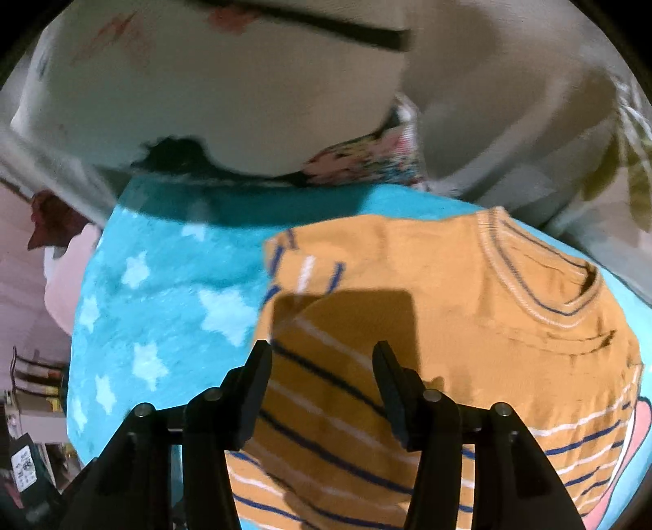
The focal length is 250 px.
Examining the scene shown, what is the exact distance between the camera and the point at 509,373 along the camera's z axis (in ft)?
0.41

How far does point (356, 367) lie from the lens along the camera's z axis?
0.15 metres

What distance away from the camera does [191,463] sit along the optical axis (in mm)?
44

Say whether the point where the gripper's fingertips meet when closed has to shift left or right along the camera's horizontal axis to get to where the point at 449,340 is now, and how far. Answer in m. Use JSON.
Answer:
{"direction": "right", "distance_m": 0.082}

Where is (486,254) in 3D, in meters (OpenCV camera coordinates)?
(0.134, -0.019, 0.172)

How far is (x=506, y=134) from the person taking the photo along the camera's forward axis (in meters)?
0.14

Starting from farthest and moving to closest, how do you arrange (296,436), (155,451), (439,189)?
(439,189) > (296,436) > (155,451)

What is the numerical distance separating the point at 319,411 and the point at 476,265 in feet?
0.53

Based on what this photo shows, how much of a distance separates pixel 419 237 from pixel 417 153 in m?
0.09

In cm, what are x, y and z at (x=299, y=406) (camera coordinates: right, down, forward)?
(-1.5, 8.4, 14.8)

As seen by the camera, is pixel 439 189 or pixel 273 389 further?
pixel 439 189

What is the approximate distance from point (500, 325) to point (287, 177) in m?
0.20

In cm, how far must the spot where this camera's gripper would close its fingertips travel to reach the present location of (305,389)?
4.4

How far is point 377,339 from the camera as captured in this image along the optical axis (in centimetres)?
15.4

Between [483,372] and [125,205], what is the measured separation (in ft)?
1.48

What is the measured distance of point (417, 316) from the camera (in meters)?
0.15

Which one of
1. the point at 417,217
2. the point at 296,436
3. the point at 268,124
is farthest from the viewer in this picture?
the point at 417,217

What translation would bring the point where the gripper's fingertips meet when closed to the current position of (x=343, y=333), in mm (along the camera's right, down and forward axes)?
(13, -1, 29)

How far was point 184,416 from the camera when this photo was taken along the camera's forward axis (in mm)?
62

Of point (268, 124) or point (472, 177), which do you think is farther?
point (472, 177)

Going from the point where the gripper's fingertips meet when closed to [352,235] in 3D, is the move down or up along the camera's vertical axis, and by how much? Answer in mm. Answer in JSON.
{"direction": "up", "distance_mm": 68}

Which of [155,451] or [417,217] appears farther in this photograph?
[417,217]

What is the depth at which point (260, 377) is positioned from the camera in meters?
0.09

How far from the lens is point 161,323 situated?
21.4 cm

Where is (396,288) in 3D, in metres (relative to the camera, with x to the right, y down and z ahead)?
(0.050, 0.007, 0.164)

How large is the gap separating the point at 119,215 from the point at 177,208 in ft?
0.41

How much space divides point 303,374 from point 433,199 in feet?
0.61
